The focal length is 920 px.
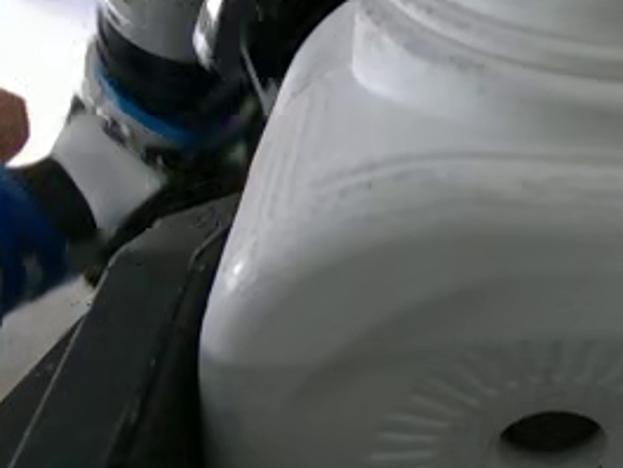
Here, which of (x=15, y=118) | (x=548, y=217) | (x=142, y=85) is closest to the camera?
(x=548, y=217)

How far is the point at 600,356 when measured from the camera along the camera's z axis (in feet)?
0.212

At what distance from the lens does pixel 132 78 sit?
32.2cm

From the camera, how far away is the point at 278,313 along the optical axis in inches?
2.52

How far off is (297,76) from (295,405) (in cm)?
3.0

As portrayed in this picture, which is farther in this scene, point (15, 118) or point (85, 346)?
point (15, 118)

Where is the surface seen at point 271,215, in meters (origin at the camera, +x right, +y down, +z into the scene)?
(-0.003, -0.001, 0.065)

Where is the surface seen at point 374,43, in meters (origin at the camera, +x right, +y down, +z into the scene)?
(0.005, -0.014, 0.069)

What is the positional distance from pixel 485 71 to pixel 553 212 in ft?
0.036

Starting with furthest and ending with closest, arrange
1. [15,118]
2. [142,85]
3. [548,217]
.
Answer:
[15,118], [142,85], [548,217]

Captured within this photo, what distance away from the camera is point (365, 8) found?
0.235ft

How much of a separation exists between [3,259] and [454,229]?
306 mm

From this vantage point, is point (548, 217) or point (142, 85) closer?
point (548, 217)

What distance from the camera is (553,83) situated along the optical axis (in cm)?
6.0

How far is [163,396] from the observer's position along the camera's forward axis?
69 mm

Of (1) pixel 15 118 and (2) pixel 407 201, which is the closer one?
(2) pixel 407 201

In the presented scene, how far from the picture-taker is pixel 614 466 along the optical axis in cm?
7.3

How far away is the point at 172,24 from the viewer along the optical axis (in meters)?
0.299

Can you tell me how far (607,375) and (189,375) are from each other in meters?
0.031

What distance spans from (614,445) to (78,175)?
1.011 ft

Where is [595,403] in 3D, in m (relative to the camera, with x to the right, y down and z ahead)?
(0.021, 0.013, 0.068)

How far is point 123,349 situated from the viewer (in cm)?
7.2

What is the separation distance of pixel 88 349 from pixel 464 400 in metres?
0.028
